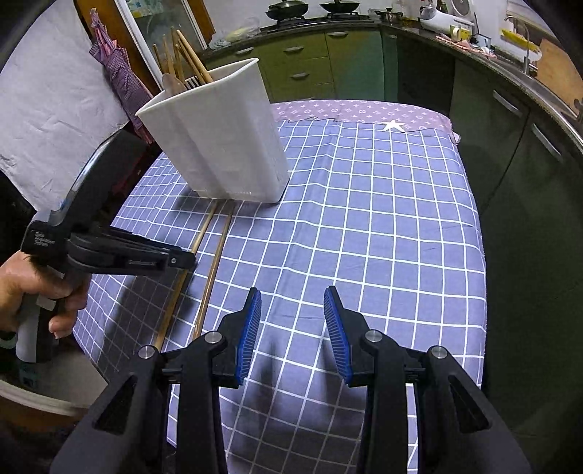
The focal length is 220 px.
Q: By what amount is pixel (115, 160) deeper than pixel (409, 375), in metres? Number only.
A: 0.051
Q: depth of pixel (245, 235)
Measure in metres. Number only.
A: 0.251
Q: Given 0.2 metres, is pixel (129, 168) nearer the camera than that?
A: Yes.
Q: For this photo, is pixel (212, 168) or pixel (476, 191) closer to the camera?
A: pixel (212, 168)
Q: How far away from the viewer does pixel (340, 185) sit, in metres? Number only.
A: 0.257
